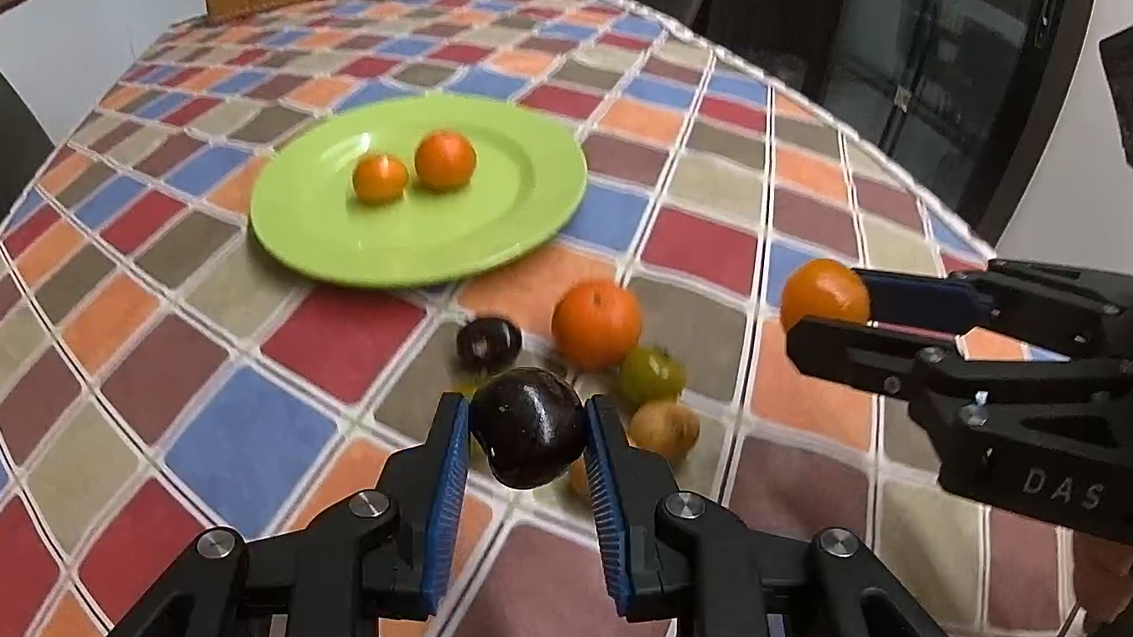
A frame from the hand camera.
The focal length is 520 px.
Can the hand, opened 20 millimetres, get around the orange located at (595, 323)?
nope
Which is the more faraway one, the green plate located at (529, 178) or the orange located at (595, 323)?
the green plate
